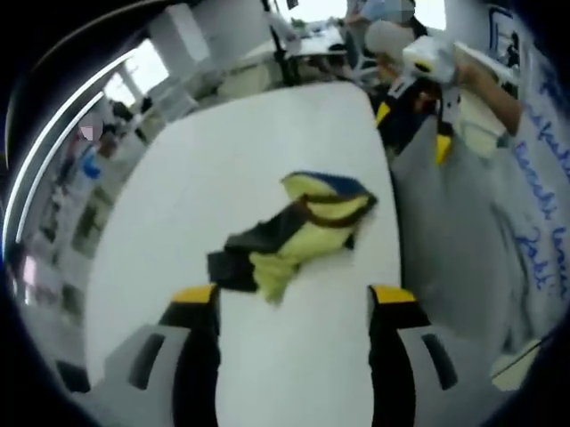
distance between the surface at x=378, y=168 and the surface at x=376, y=298:
358 mm
the surface at x=159, y=153 depth:
737 mm
distance between the surface at x=411, y=277 and the surface at x=221, y=84:
3803 mm
the surface at x=221, y=84 camera distance:
2763 mm
the surface at x=411, y=277 or the surface at x=376, y=298 in front:
The surface at x=376, y=298
the surface at x=378, y=168 depth:
386 mm
range to the surface at x=228, y=88:
3062 mm
